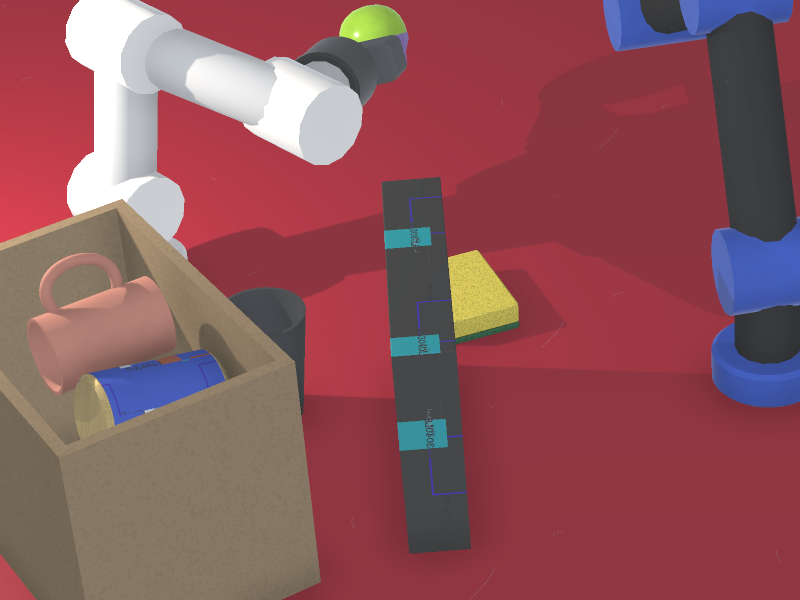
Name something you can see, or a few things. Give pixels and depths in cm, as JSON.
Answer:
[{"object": "box", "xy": [425, 366], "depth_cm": 201.5}]

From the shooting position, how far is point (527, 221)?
2.528m

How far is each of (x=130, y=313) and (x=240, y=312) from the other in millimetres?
94

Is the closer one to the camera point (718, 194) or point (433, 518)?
point (433, 518)

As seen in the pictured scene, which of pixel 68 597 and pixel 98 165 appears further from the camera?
pixel 98 165

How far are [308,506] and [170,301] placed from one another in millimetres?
222

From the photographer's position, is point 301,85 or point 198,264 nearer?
point 301,85

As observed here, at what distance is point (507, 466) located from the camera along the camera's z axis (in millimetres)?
2207

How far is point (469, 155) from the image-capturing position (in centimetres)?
264.1

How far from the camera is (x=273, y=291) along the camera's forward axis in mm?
2268

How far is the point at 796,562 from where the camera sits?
2.075m

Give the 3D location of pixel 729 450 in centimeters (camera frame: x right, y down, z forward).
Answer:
(28.1, 12.8, 220.3)

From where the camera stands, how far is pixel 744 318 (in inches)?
87.81

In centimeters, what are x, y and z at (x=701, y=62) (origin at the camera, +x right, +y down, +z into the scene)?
(32.3, -25.5, 276.6)

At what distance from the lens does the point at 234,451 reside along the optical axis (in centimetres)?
198.5

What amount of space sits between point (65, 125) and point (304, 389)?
57.5 centimetres

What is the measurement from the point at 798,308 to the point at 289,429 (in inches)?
19.39

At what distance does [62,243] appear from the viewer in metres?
2.170
